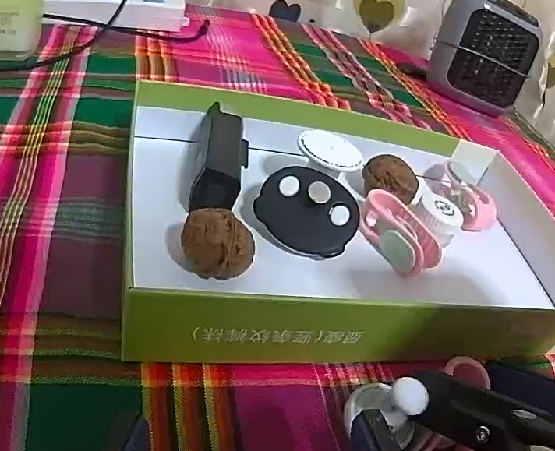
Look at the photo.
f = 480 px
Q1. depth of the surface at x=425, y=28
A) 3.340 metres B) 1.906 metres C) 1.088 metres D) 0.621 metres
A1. D

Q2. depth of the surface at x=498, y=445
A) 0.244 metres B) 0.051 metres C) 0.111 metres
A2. C

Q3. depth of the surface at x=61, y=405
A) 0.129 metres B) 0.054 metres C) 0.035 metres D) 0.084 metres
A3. A

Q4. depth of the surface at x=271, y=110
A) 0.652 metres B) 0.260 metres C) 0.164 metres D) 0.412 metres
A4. B

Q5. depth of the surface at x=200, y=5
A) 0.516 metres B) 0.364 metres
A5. A

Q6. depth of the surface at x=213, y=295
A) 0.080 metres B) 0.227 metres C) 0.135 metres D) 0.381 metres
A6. C

